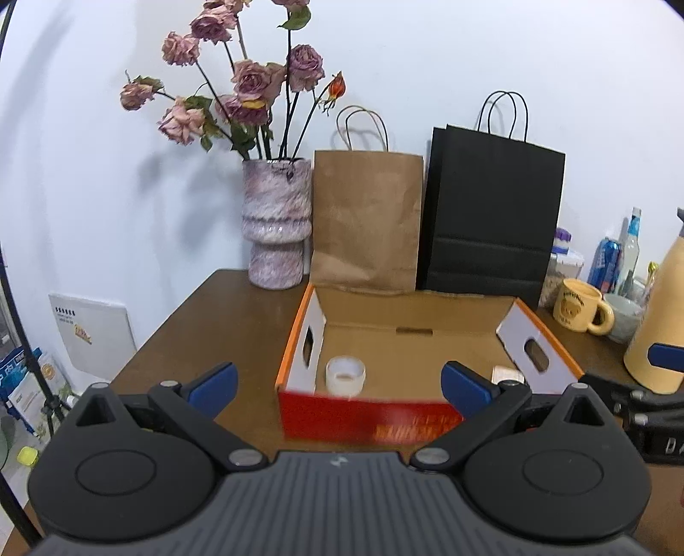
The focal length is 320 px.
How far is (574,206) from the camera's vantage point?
1.939 ft

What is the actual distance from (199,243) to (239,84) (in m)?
0.42

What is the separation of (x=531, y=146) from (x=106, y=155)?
95.0cm

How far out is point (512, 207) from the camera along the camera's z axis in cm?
50.2

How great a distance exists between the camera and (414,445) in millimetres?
278

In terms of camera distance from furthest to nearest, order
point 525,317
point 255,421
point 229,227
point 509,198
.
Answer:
1. point 229,227
2. point 509,198
3. point 525,317
4. point 255,421

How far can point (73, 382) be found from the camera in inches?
37.54

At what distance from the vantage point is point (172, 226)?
673 millimetres

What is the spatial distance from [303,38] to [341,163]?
11.26 inches

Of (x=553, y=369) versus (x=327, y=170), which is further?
(x=327, y=170)

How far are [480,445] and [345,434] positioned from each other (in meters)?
0.23

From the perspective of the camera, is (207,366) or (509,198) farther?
(509,198)

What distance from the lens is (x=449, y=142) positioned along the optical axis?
47.6 cm

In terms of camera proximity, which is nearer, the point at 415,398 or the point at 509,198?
the point at 415,398

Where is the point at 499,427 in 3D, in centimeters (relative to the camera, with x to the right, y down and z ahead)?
(4.1, 3.7, 6.9)

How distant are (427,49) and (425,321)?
0.52 m

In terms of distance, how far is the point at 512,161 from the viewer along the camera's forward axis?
0.47m

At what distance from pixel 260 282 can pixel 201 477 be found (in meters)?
0.56

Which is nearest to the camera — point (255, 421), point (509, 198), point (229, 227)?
point (255, 421)

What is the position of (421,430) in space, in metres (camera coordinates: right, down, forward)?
(0.075, 0.133, 0.267)

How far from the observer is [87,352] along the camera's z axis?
85.5 cm

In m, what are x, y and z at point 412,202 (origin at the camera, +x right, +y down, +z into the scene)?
(0.132, -0.152, 0.565)

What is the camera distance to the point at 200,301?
53.0cm
